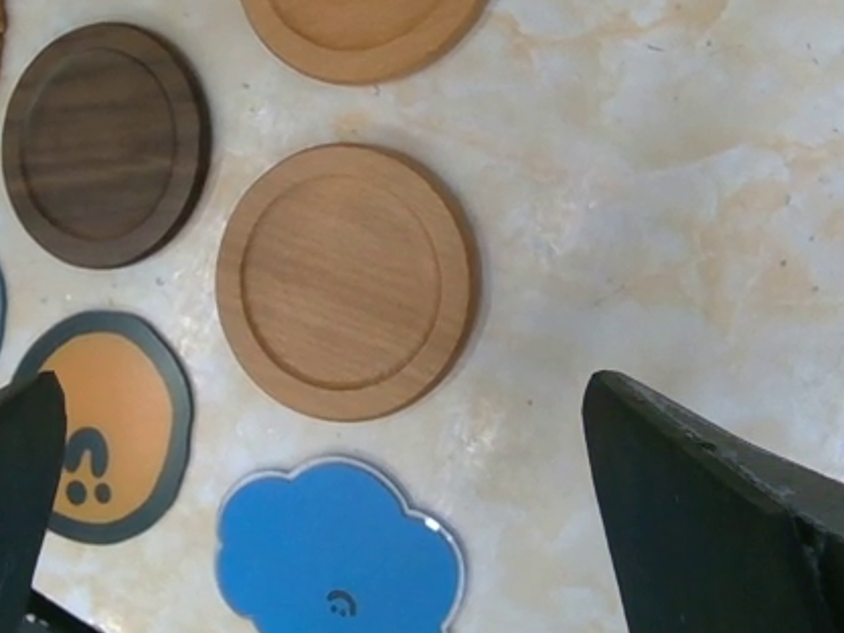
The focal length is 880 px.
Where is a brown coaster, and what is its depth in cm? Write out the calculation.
Position in the image: (349, 261)
Edges: (347, 146), (347, 419)
Apparent size = 419 − 146 = 273 px
Real size ≈ 8.8 cm
Distance = focal length × real size ÷ apparent size = 880 × 8.8 ÷ 273 = 28.4 cm
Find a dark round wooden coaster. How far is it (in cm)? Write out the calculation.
Position in the image: (104, 138)
Edges: (105, 25), (105, 267)
Apparent size = 267 − 25 = 242 px
Real size ≈ 8.8 cm
Distance = focal length × real size ÷ apparent size = 880 × 8.8 ÷ 242 = 32.0 cm
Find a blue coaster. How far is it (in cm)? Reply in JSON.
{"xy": [336, 563], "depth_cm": 29.1}
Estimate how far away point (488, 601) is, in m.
0.274
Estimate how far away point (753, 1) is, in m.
0.244
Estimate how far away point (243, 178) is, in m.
0.303
